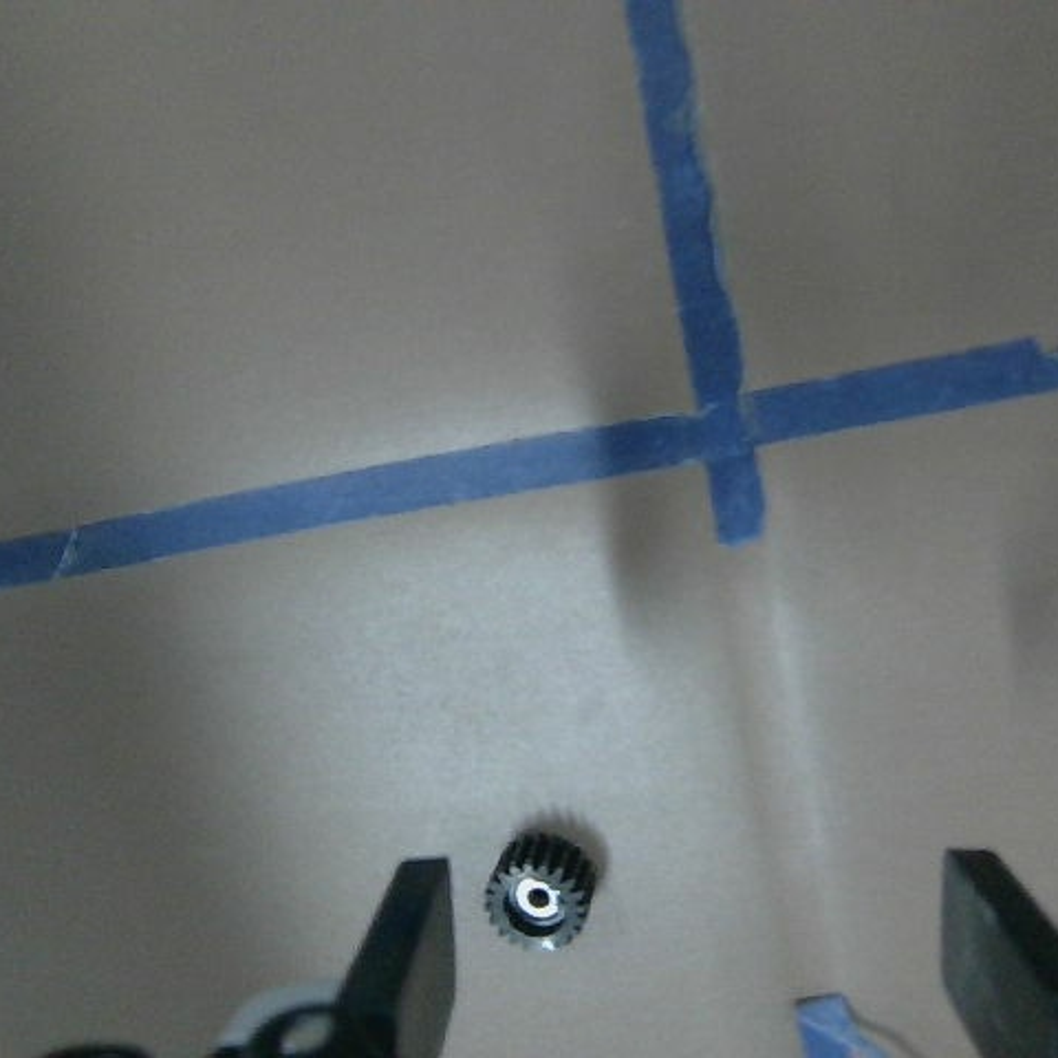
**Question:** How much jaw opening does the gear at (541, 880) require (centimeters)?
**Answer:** 2.1 cm.

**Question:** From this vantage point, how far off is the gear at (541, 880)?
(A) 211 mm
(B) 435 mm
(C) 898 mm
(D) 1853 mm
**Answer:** A

